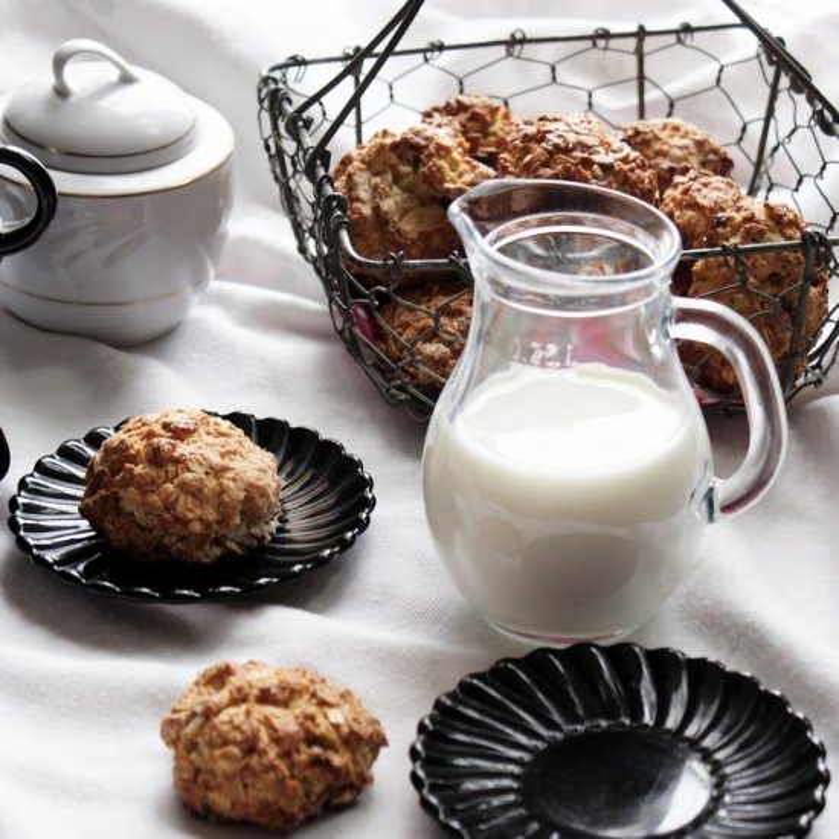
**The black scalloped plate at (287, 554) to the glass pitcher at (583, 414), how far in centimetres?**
The segment joining the black scalloped plate at (287, 554) and the glass pitcher at (583, 414) has a length of 13.7 centimeters.

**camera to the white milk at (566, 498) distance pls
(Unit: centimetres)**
From the viewpoint of this photo, the white milk at (566, 498) is 82.0 centimeters away.

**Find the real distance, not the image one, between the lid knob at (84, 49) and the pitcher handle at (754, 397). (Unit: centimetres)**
Measured point to point, the lid knob at (84, 49) and the pitcher handle at (754, 397) are 33.1 centimeters apart.

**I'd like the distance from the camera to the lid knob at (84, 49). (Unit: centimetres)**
In this image, the depth of the lid knob at (84, 49) is roughly 102.5 centimeters.

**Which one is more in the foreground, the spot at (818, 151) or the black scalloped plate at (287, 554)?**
When the spot at (818, 151) and the black scalloped plate at (287, 554) are compared by distance to the camera, the closer is the black scalloped plate at (287, 554).

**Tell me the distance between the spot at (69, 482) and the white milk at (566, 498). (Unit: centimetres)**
The actual distance between the spot at (69, 482) and the white milk at (566, 498) is close to 21.9 centimeters.

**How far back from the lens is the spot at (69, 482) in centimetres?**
In this image, the depth of the spot at (69, 482) is roughly 95.0 centimeters.

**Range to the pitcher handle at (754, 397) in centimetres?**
From the viewpoint of this photo, the pitcher handle at (754, 397) is 84.9 centimeters away.

